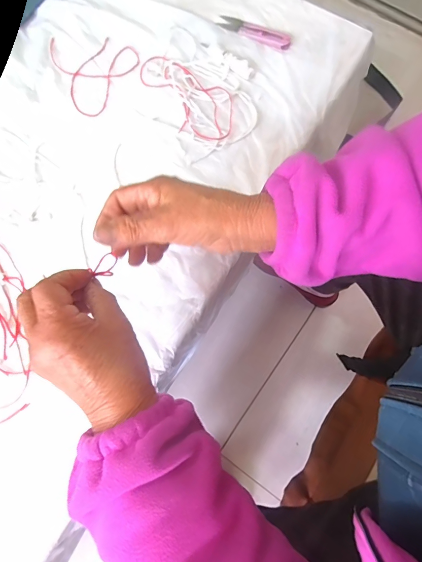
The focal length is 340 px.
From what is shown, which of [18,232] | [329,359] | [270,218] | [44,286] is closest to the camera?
[44,286]

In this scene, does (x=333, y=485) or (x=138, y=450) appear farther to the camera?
(x=333, y=485)

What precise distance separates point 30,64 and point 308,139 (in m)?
0.375

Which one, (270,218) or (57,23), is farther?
(57,23)

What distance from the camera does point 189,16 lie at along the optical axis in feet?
1.510

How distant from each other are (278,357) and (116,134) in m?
0.567

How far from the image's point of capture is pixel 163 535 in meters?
0.204

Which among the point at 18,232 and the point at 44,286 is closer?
the point at 44,286

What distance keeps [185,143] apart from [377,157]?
24.4 cm

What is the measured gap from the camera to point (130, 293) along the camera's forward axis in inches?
15.14

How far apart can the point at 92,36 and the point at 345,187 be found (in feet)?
1.402

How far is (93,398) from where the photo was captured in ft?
0.757

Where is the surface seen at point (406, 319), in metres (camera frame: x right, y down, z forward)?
(0.221, 0.044, 0.387)

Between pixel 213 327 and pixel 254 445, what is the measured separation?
10.45 inches

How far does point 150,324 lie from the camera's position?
373 millimetres

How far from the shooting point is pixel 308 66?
17.16 inches

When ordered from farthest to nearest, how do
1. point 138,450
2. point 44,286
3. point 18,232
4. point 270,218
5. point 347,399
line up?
point 347,399 → point 18,232 → point 270,218 → point 44,286 → point 138,450

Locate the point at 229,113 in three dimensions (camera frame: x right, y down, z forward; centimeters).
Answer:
(2.3, -20.9, 42.5)

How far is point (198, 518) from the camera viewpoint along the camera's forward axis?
0.210 m

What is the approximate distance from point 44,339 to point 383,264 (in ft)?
0.858

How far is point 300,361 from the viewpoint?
2.539ft

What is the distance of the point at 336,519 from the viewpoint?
359 mm

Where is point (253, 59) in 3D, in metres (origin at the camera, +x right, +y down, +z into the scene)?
(0.055, -0.287, 0.443)
